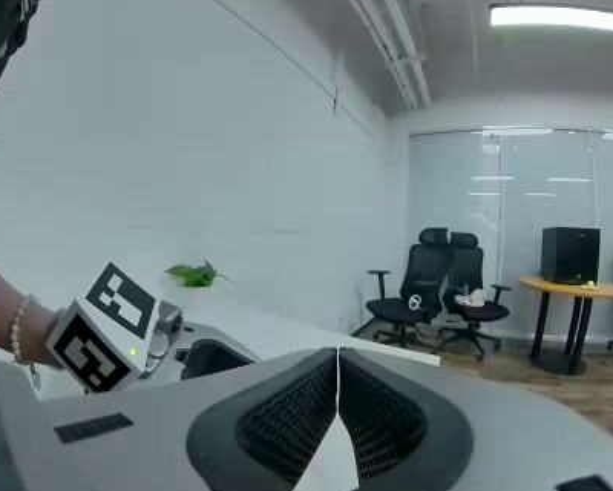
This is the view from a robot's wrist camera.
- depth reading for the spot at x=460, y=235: 7 ft
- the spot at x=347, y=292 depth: 7 ft
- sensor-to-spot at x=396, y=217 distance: 8 ft
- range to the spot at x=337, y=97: 5 ft
